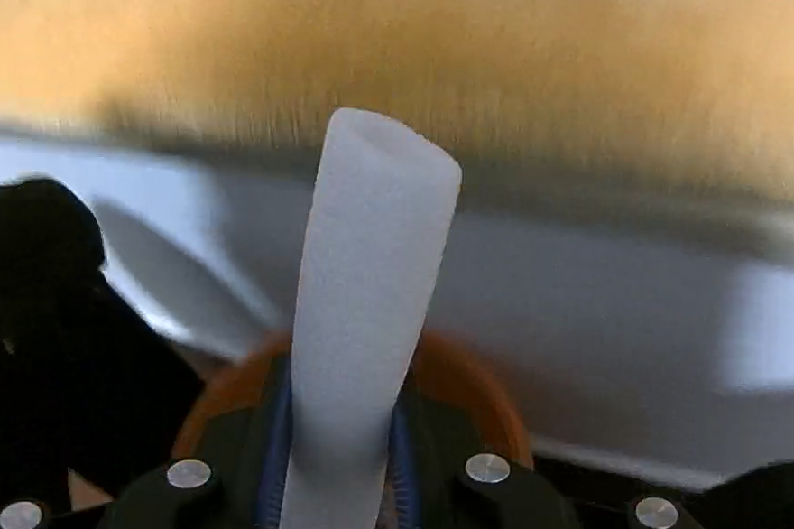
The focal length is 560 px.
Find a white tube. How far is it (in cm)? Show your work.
Pixel: (367, 320)
Edges: (291, 344), (408, 370)
Size in the image = √((408 - 291)² + (370 - 344)²) = 120 px
Real size ≈ 2.2 cm
Distance from the camera = focal length × real size / size in the image = 560 × 2.2 / 120 = 10.3 cm
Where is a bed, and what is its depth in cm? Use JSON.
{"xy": [426, 13], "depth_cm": 18.3}
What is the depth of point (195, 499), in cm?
7.2
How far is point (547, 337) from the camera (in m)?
0.31
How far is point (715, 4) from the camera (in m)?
0.15
